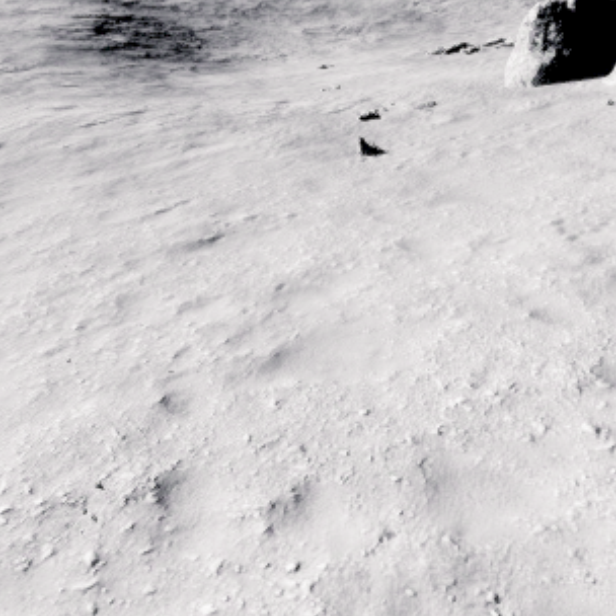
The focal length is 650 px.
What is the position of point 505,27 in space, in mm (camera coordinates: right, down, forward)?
(16131, -23141, 57525)

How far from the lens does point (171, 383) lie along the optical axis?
6.83 meters

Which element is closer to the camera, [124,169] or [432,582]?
[432,582]

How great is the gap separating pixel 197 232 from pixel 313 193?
265 centimetres

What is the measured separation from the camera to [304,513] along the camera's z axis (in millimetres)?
4946

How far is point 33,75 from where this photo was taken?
2878 cm

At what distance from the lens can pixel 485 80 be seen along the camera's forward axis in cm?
2442

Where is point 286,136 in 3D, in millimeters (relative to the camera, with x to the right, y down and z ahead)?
(-647, -4549, 17818)

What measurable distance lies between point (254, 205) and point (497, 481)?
8253 millimetres

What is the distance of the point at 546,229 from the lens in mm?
9759

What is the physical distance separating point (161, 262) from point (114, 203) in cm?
365

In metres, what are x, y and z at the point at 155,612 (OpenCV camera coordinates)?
(-1.04, 2.07, 4.17)

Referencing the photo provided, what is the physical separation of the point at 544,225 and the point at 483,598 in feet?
22.6

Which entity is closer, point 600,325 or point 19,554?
point 19,554

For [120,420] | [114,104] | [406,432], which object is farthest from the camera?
[114,104]

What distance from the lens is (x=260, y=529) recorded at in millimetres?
4815

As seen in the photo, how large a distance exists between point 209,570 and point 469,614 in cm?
177

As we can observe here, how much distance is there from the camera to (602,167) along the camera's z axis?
12261mm

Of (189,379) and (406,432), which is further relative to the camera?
(189,379)

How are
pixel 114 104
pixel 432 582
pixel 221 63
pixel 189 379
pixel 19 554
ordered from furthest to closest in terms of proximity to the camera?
pixel 221 63
pixel 114 104
pixel 189 379
pixel 19 554
pixel 432 582

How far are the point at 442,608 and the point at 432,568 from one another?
33 centimetres

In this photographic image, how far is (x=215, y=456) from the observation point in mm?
5651

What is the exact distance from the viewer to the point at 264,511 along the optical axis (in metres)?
4.99
